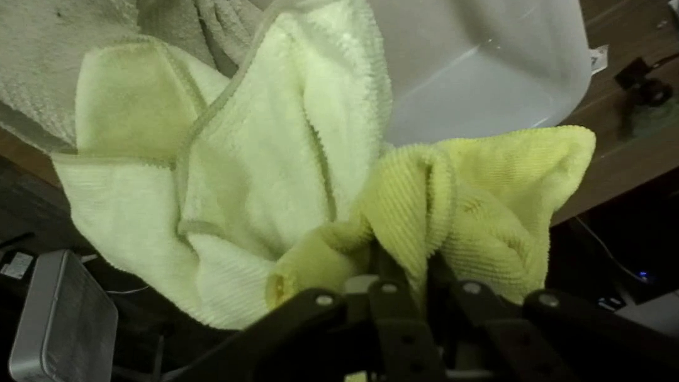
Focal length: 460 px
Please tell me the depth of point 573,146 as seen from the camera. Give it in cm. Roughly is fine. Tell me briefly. Looking through the camera, point 573,146 is about 17 cm away.
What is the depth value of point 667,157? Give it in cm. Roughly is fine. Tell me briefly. In camera coordinates, point 667,157 has a depth of 98 cm.
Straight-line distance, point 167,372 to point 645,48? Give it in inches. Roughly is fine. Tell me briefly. The distance from point 167,372 to point 645,48 is 101 in.
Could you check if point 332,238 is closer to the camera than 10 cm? No.
